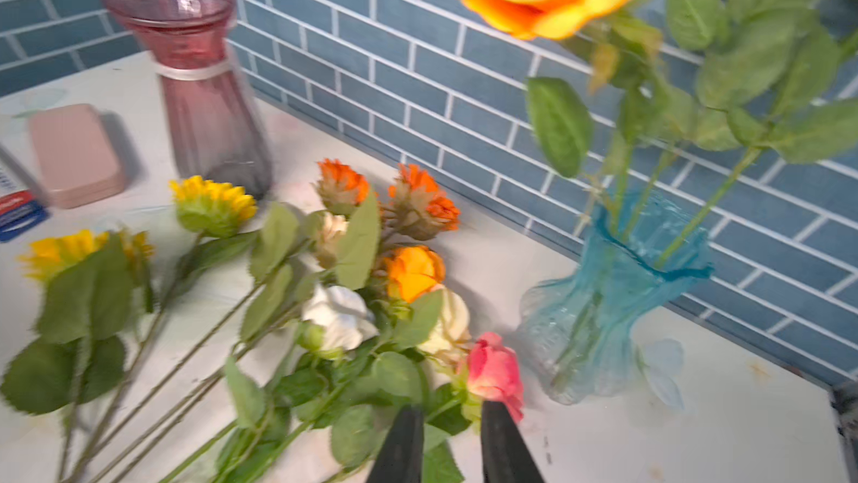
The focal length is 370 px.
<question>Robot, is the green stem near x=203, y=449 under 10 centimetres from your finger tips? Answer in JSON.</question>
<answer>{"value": false}</answer>
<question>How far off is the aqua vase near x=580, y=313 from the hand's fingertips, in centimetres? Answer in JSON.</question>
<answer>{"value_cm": 23.8}</answer>
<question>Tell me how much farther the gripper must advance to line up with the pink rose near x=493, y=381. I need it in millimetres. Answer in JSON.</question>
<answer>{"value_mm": 164}</answer>
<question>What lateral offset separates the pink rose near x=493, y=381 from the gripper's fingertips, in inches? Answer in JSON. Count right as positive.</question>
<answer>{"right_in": 1.7}</answer>
